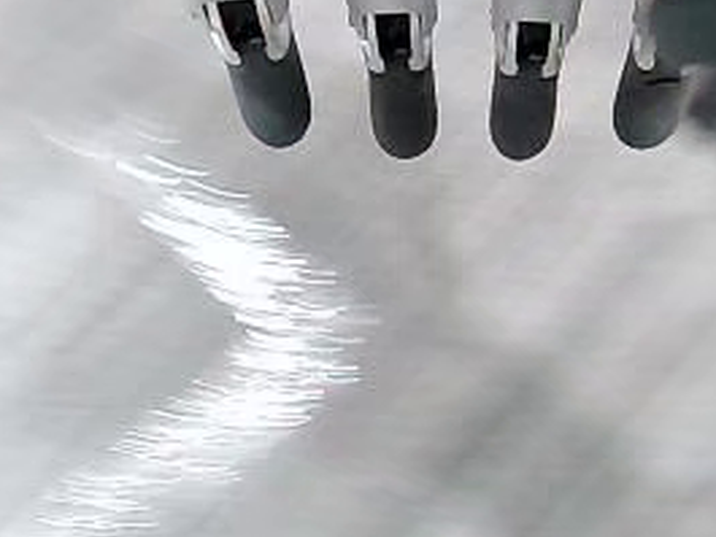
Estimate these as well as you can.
the spot at pixel <674, 114> z distance from camera: 15 centimetres.
the spot at pixel <695, 36> to the spot at pixel <12, 206> dist: 62 centimetres.
the spot at pixel <236, 503> distance from the spot at pixel <687, 403>: 32 centimetres.
nearest to cam (the spot at pixel <695, 36>|the spot at pixel <576, 362>): The spot at pixel <695, 36>.
the spot at pixel <82, 79> distance from viewpoint: 63 centimetres.
estimated depth of the spot at pixel <687, 403>: 55 centimetres.
the spot at pixel <236, 503> camera depth: 57 centimetres.
